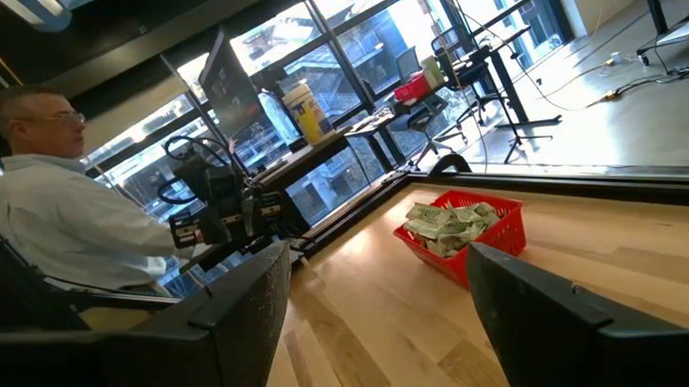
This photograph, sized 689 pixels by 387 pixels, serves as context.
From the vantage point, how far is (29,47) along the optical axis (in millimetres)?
2522

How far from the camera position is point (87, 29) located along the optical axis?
2604mm

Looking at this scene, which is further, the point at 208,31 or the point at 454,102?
the point at 454,102

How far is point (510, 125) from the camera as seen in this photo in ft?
10.27

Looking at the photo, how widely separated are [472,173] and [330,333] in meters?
0.39

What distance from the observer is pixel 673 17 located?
2.91m

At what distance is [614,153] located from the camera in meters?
2.00

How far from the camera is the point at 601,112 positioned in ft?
8.36

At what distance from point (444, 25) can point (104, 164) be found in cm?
336.8

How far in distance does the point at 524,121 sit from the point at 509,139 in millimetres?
209

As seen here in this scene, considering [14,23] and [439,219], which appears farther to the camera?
[14,23]

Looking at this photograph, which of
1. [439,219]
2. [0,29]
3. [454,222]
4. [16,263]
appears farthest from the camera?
[0,29]

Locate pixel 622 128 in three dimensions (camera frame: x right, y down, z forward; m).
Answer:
(1.763, -0.414, 2.191)

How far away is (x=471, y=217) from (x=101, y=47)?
317.9 centimetres

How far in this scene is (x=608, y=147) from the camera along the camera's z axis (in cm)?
208.2

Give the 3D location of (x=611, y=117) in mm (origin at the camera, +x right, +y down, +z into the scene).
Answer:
(1842, -524, 2384)

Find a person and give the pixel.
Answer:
(73,216)

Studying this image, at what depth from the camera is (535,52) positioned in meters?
3.90
